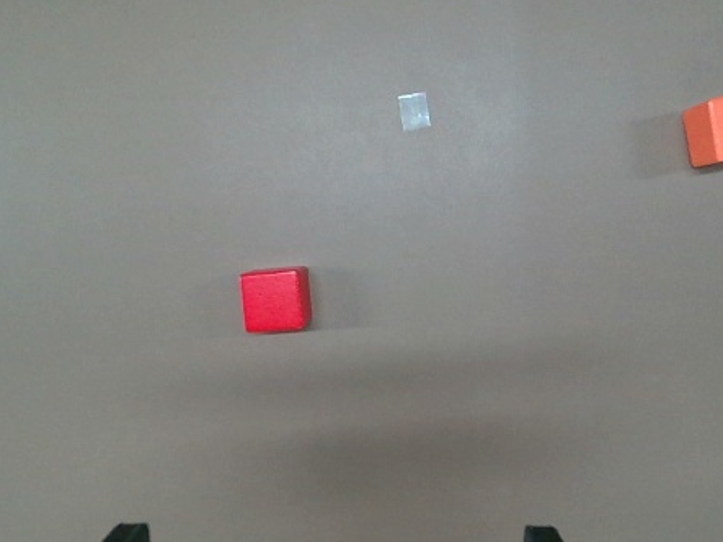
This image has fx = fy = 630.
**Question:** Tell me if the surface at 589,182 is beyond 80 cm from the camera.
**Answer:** No.

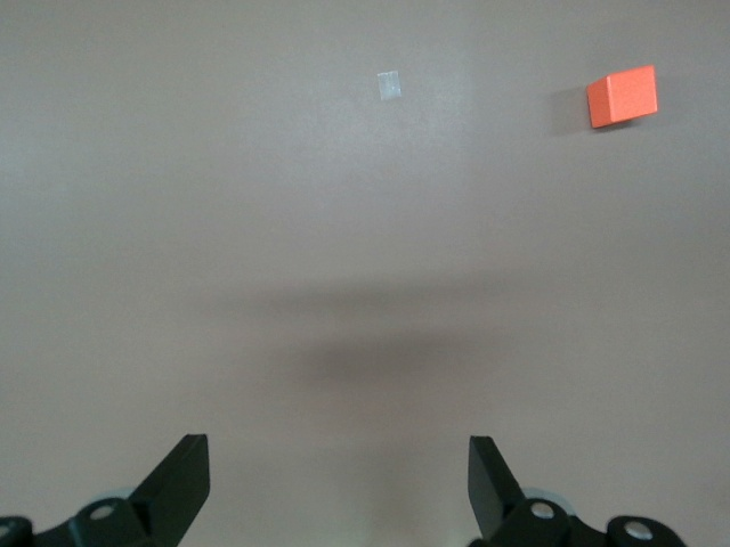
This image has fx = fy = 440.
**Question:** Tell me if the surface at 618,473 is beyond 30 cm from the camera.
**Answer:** Yes.

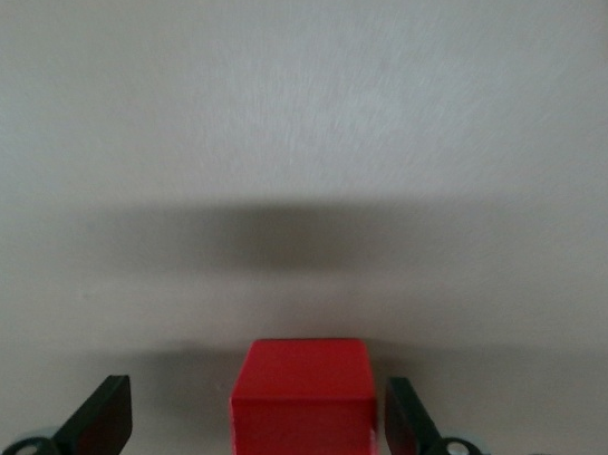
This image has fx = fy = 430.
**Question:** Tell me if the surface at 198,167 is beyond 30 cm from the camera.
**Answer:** No.

